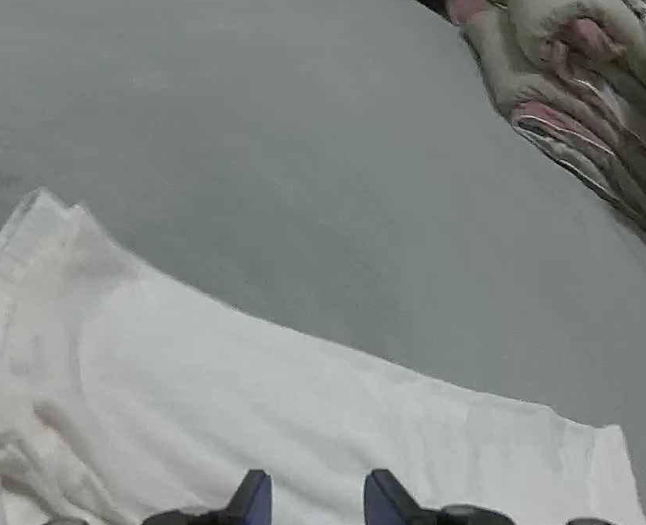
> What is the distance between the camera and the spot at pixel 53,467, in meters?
Around 0.139 meters
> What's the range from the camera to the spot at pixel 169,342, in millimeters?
Around 194 millimeters
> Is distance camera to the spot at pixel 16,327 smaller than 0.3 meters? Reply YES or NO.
YES
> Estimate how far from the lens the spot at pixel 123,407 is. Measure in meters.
Around 0.166 meters
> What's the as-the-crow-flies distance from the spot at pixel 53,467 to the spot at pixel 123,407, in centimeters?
Around 3.2 centimeters
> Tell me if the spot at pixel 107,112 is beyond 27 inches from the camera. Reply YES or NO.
NO
